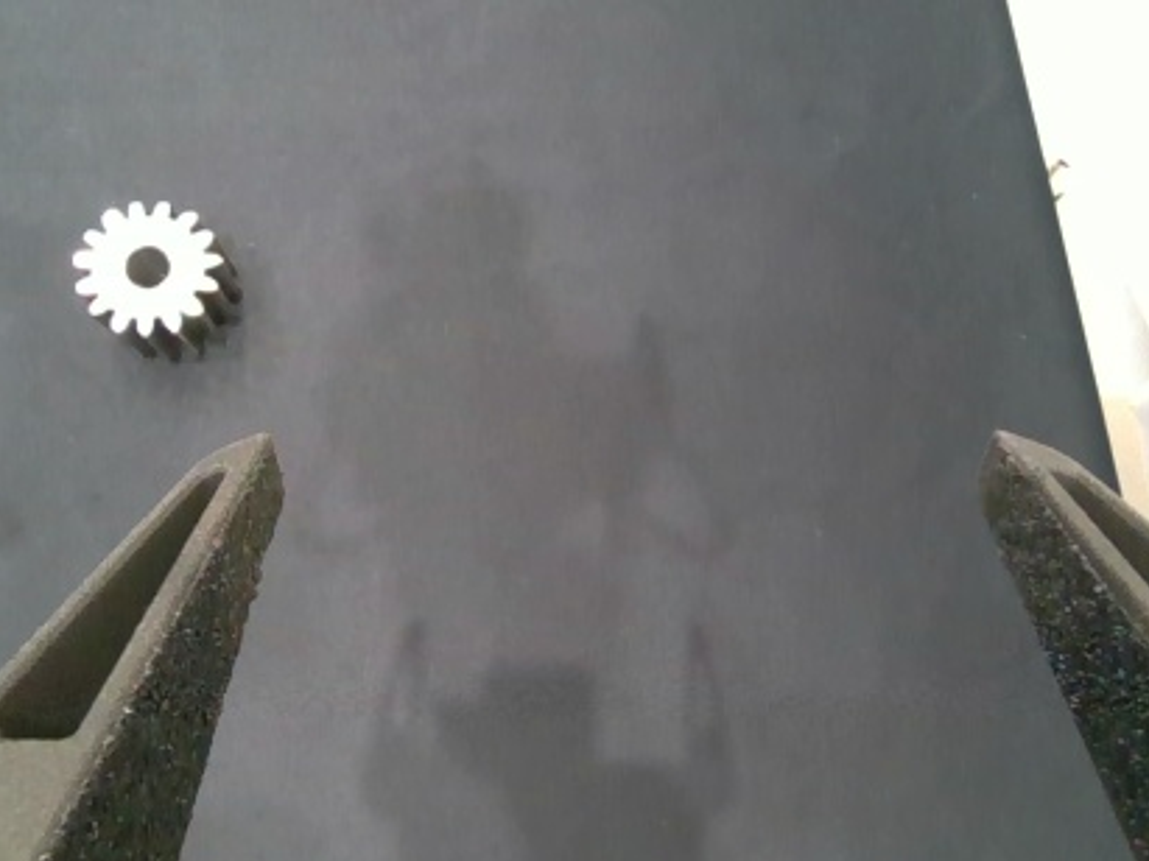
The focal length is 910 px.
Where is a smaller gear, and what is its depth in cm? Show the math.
Pixel: (157, 283)
Edge pixels: (109, 326), (206, 229)
Span in pixels = √((206 − 109)² + (326 − 229)²) = 137 px
Real span ≈ 4.8 cm
Distance from the camera = focal length × real span ÷ span in pixels = 910 × 4.8 ÷ 137 = 31.9 cm
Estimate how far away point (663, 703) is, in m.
0.34
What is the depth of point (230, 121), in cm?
35.9
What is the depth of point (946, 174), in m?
0.38
